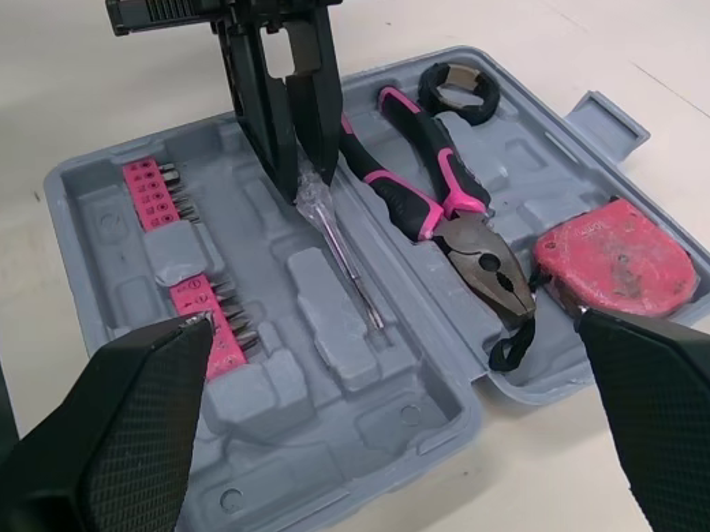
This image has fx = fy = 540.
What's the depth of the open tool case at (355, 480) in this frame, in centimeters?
~17.8cm.
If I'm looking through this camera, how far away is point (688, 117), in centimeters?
~32.2cm.
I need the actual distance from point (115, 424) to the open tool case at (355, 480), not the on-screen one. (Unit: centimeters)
~13.0cm.
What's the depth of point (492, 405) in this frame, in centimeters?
~20.6cm.
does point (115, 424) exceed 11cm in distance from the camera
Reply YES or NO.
NO.
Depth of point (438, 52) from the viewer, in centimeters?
~32.0cm.
